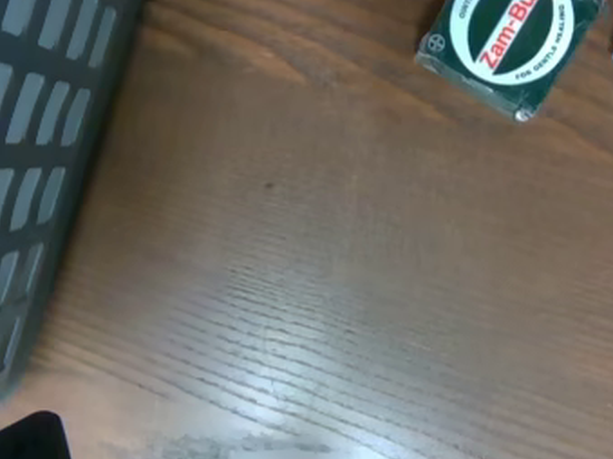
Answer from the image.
1. How far away does point [141, 141] sit from the point where this was shot in mm?
314
2. distance camera point [478, 203]
(in mm)
294
3. Need to know the nearer one: point [181, 49] or point [521, 67].
point [521, 67]
4. what depth is point [512, 309] at
(in mm)
296
